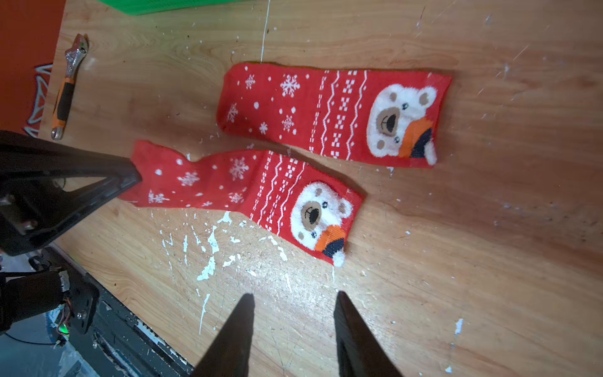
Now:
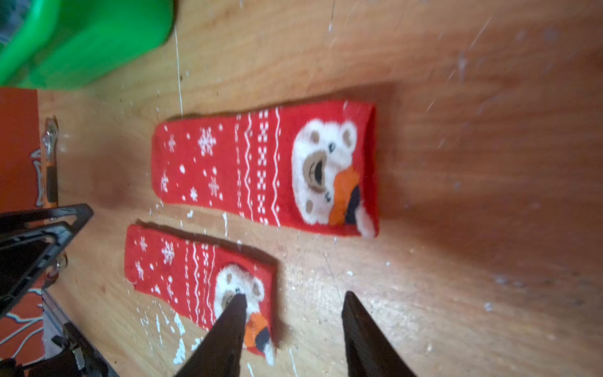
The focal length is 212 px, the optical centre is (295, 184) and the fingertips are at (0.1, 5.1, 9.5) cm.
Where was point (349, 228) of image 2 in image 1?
[414, 160]
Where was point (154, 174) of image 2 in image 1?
[221, 106]
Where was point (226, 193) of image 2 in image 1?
[300, 129]
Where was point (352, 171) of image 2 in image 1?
[425, 120]
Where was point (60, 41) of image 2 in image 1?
out of view
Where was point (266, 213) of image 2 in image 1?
[340, 147]
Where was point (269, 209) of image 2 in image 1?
[343, 144]
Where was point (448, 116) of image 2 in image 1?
[491, 99]
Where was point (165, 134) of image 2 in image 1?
[242, 73]
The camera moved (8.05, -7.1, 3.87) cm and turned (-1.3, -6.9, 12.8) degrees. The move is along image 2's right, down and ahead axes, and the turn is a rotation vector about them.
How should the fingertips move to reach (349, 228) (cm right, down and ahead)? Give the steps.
Match in image 1: (414, 160)
Lens distortion: small
Without the rotation = (414, 160) rotated by (1.3, 6.9, -12.8) degrees = (441, 122)
Shift in y = 122 - 228 = -106 px
Pixels from centre = 122 - 184 = -62 px
Depth = (focal length * move down - pixels from centre * move ahead) / shift = (212 * (-7.1) - (-62) * 3.87) / (-106) = (-1505.2 - (-239.94)) / (-106) = -1265.26 / (-106) = 11.9 cm
Right of the camera ≈ 3.1 cm
Down from the camera ≈ 2.3 cm
From the fingertips = (right, down, depth) - fingertips = (3.1, 2.3, 11.9) - (0.1, 5.1, 9.5) = (3.0, -2.8, 2.4) cm
Between the fingers? no
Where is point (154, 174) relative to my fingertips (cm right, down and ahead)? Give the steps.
Match in image 1: (221, 106)
Lens distortion: small
Without the rotation = (221, 106) rotated by (1.3, 6.9, -12.8) degrees = (233, 119)
Shift in x = 233 - 154 = 79 px
Pixels from centre = 233 - 295 = -62 px
Depth = (focal length * move right - pixels from centre * move ahead) / shift = (212 * 8.05 - (-62) * 3.87) / 79 = (1706.6 - (-239.94)) / 79 = 1946.54 / 79 = 24.6 cm
Right of the camera = (x - centre x) * depth / focal length = (154 - 295) * 24.6 / 212 = -16.4 cm
Down from the camera = (y - centre y) * depth / focal length = (174 - 184) * 24.6 / 212 = -1.2 cm
From the fingertips = (right, down, depth) - fingertips = (-16.4, -1.2, 24.6) - (0.1, 5.1, 9.5) = (-16.5, -6.3, 15.1) cm
Between the fingers? no
